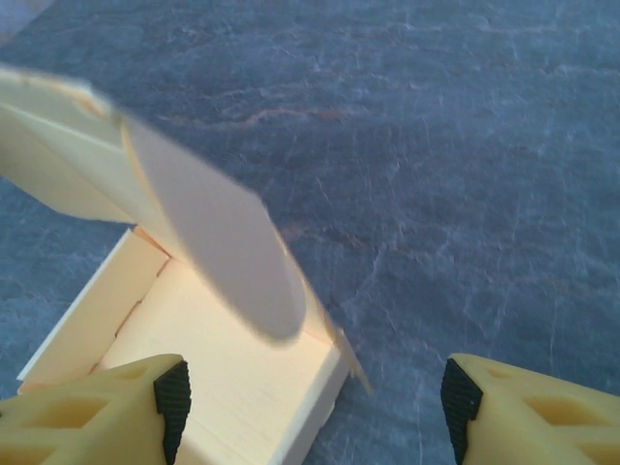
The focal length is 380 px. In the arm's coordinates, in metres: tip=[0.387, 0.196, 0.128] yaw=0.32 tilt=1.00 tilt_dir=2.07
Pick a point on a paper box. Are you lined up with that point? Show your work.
Paper box: at (223, 317)
Where the gripper would land, going straight down: (375, 407)
Error right in the image ≈ -0.088 m
Error up in the image ≈ 0.051 m
Image right, in the arm's axes = (cos(yaw), sin(yaw)) = (cos(0.32), sin(0.32)) = (0.949, 0.315)
Image up, in the arm's axes = (-sin(yaw), cos(yaw)) = (-0.315, 0.949)
Move = error right × image right + error up × image up = -0.088 × (0.949, 0.315) + 0.051 × (-0.315, 0.949) = (-0.100, 0.021) m
Goal = tip + move = (0.387, 0.196) + (-0.100, 0.021) = (0.287, 0.217) m
Length of the move = √((-0.100)² + 0.021²) = 0.102 m
Lined up (within 0.02 m)? 0.102 ≥ 0.02, so no
